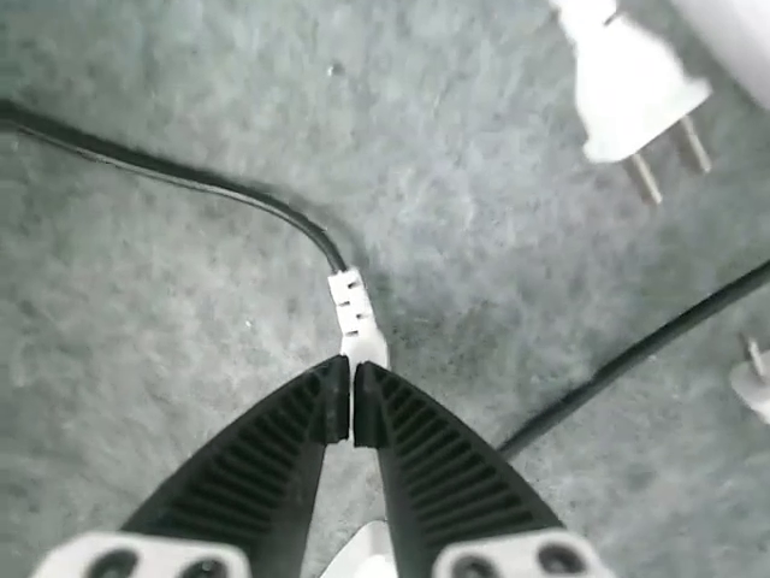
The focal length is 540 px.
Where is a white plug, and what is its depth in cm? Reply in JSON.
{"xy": [634, 90], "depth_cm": 10.9}
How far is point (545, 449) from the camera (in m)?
0.15
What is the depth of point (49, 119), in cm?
11.9
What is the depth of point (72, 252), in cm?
12.9
